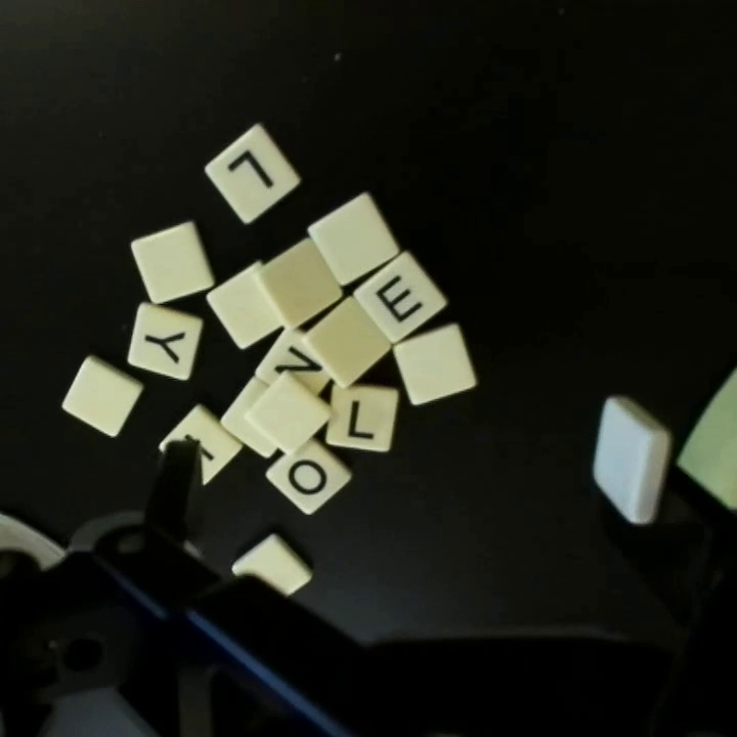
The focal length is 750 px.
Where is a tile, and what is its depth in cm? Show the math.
Pixel: (250, 172)
Endpoints: (223, 196), (281, 151)
Size in pixels = √((281 − 223)² + (196 − 151)²) = 73 px
Physical size ≈ 1.9 cm
Depth = focal length × physical size ÷ size in pixels = 750 × 1.9 ÷ 73 = 19.5 cm
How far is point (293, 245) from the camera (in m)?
0.20
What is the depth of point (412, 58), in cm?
18.8
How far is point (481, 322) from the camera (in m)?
0.20
